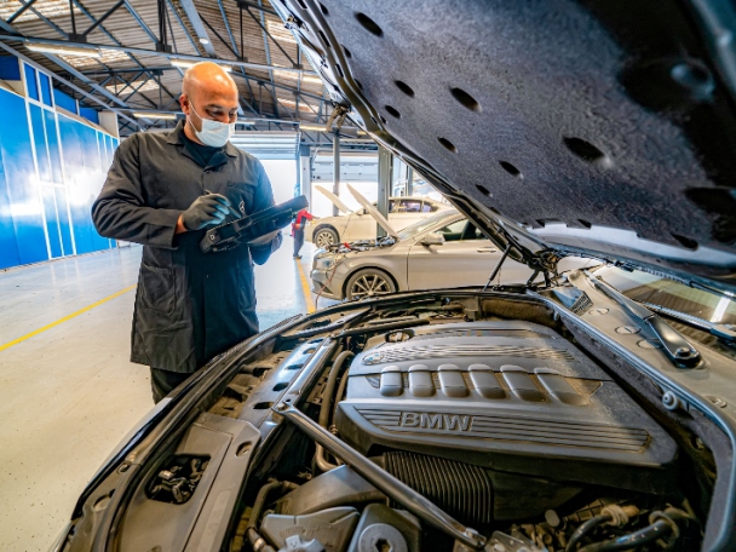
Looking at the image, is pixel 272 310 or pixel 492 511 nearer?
pixel 492 511

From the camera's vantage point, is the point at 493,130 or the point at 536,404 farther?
the point at 536,404

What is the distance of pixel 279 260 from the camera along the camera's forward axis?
7865 mm

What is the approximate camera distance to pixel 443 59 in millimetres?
540

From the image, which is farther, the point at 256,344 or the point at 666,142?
the point at 256,344

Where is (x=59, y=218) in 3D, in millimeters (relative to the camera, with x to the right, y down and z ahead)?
(-7804, -1452, 8662)

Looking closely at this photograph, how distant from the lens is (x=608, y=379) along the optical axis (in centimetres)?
96

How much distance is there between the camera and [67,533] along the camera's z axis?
27.6 inches

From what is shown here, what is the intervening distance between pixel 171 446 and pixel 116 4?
7846mm

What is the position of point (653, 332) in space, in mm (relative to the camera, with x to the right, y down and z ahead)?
(813, 161, 1050)

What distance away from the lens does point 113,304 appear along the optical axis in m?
4.55

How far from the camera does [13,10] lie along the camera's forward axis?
5.74 metres

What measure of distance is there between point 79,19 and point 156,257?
8.23 m

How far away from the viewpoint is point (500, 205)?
999mm

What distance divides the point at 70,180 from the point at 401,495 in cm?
1201

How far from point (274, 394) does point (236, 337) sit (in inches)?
24.0

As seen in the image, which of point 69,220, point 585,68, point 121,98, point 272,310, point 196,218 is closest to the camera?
point 585,68

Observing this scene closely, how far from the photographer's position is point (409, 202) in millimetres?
9067

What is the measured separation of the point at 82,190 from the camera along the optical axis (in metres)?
9.64

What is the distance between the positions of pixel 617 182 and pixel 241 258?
56.8 inches

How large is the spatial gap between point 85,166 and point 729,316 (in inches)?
514

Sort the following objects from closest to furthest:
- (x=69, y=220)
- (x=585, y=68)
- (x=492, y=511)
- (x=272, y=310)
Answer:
(x=585, y=68) < (x=492, y=511) < (x=272, y=310) < (x=69, y=220)

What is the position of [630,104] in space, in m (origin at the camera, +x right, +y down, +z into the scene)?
(0.29, -0.19, 0.41)
